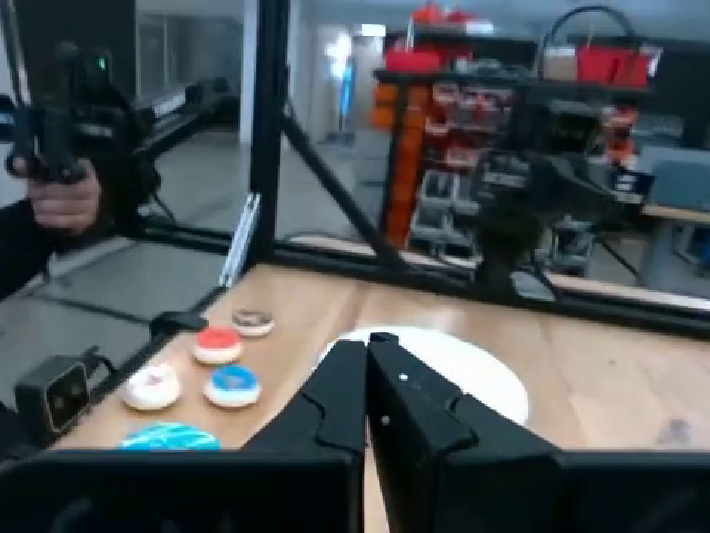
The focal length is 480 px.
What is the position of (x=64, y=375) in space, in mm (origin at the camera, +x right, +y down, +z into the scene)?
(-218, 82, 341)

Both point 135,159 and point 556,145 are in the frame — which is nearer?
point 556,145

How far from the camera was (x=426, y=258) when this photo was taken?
32.34 inches

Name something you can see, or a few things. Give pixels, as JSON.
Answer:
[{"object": "controller", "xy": [58, 139]}]

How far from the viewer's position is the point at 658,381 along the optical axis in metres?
0.547

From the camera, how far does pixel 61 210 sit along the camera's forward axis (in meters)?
0.544

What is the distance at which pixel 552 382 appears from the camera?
1.688 ft

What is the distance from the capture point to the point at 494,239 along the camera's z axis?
2.256 feet

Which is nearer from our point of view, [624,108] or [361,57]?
[624,108]

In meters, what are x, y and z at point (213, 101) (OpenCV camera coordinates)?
(-0.291, -0.340, 0.966)

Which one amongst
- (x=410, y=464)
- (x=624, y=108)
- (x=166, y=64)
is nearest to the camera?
(x=410, y=464)

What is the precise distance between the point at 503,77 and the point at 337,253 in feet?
5.807

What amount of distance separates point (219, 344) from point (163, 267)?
240.9cm

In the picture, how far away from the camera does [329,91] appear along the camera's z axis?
453.6 centimetres

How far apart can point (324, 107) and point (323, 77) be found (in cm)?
26.7

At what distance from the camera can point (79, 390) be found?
0.359m

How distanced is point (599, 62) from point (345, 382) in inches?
89.39

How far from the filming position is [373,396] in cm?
8.7
